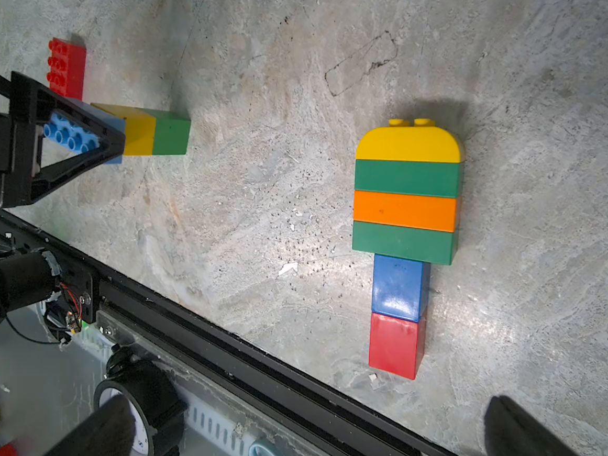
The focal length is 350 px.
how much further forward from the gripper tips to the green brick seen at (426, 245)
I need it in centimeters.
About 12.6 centimeters along the axis.
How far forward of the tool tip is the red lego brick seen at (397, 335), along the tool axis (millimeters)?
Around 116 millimeters forward.
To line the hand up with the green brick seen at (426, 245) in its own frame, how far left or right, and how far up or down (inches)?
Move the gripper 2.9 inches to the right and 0.9 inches down.
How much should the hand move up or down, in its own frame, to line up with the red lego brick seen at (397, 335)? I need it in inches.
Move 3.3 inches down.
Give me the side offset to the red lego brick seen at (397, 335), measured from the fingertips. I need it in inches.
Something like 2.4 inches to the right.
